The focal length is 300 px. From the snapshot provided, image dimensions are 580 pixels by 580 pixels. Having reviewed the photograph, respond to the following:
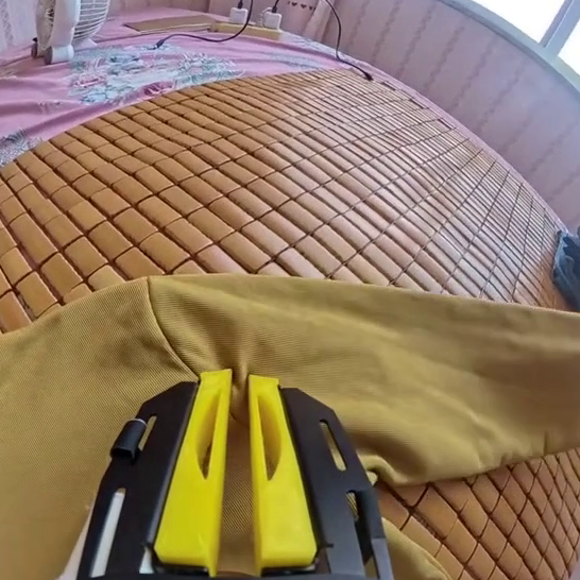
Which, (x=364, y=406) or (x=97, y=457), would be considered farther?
(x=364, y=406)

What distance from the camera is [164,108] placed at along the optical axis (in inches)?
15.06

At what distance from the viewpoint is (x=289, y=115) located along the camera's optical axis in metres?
0.440

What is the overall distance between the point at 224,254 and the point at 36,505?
0.228 meters

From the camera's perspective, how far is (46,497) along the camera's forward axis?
0.344ft

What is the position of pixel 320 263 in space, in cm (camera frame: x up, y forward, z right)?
(2.3, 26.8, 2.7)

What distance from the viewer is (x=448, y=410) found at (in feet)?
0.697

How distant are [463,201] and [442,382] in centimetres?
35.3

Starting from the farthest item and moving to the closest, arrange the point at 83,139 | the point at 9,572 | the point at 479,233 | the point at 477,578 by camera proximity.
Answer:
the point at 479,233 > the point at 83,139 > the point at 477,578 > the point at 9,572

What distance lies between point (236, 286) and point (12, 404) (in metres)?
0.173

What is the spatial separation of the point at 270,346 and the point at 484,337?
208mm

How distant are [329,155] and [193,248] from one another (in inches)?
9.66

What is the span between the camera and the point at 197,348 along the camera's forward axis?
0.179 metres

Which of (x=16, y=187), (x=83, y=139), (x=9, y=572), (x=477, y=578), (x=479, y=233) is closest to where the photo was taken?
(x=9, y=572)

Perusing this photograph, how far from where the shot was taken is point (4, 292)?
17.6 cm

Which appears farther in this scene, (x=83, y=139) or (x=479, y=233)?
(x=479, y=233)

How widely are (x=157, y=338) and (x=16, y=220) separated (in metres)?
0.221

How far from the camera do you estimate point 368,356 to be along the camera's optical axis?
0.209 m

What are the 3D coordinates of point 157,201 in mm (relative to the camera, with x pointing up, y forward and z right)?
(89, 266, -120)

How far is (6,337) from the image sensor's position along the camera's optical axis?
142 millimetres

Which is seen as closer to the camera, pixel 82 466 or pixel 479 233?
pixel 82 466

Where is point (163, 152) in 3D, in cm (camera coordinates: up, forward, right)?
(16.6, 31.5, -13.6)

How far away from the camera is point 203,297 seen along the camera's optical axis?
19.2 cm
